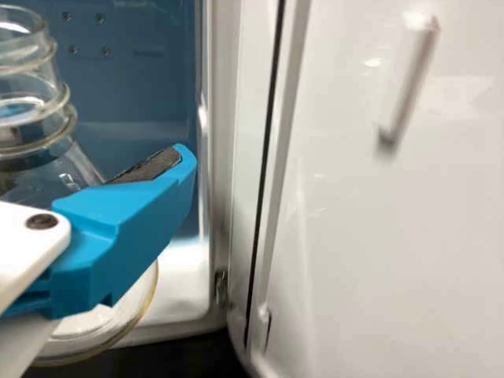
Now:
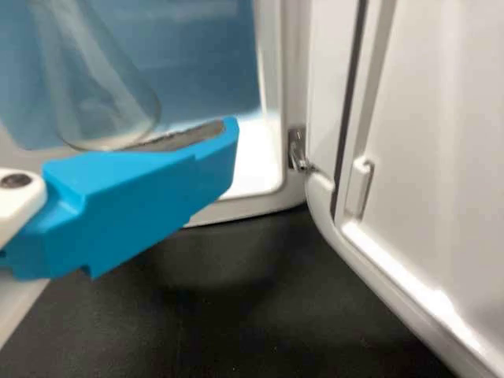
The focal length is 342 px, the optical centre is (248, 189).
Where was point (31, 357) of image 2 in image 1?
out of view
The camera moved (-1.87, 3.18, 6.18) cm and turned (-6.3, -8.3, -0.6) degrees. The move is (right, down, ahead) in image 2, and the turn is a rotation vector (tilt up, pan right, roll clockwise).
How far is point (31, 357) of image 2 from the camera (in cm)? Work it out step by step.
In image 1: out of view, so can't triangulate
Estimated depth ≈ 20.9 cm
